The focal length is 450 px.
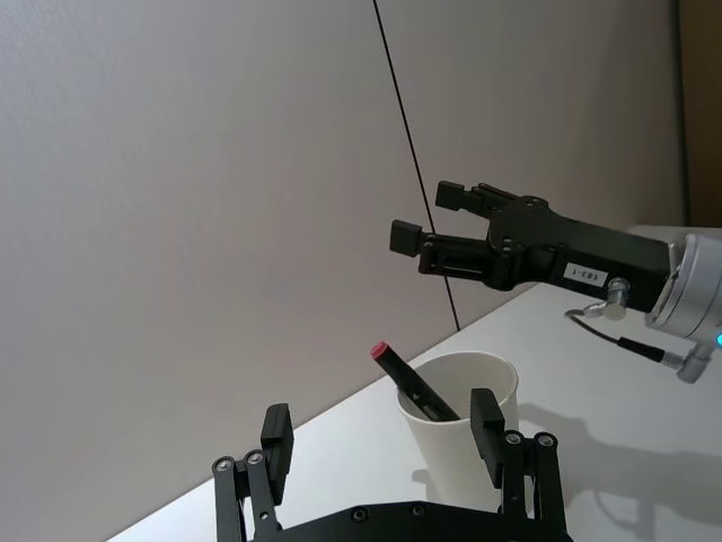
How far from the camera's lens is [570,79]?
646 mm

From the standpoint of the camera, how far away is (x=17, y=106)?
356 millimetres

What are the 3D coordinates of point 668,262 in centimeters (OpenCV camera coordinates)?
(16.6, -0.1, 24.0)

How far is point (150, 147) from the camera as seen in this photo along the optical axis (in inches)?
16.08

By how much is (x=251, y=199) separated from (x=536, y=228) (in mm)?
299

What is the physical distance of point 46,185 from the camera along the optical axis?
0.372m

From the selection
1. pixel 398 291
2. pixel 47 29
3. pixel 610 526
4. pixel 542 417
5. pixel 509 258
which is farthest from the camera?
pixel 398 291

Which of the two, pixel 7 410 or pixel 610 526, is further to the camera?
pixel 7 410

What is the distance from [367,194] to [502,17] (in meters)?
0.300

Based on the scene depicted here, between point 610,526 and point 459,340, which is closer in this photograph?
point 610,526

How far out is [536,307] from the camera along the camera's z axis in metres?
0.622

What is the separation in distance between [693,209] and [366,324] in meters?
0.693

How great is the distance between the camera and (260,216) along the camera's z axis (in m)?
0.469

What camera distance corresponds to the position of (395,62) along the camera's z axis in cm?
51.9

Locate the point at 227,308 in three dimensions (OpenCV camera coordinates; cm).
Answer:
(-14.2, 4.7, 46.4)

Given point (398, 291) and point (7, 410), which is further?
point (398, 291)

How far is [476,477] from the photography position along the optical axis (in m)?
0.305

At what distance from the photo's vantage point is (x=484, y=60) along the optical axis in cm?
57.4

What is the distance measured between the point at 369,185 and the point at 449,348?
23.8cm

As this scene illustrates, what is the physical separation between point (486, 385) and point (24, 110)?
1.427 ft

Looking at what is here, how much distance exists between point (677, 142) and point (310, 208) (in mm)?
703

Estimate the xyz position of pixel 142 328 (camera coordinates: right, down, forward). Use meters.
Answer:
(-0.212, 0.061, 0.425)

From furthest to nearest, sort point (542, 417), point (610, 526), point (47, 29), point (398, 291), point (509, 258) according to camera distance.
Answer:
1. point (398, 291)
2. point (542, 417)
3. point (47, 29)
4. point (610, 526)
5. point (509, 258)
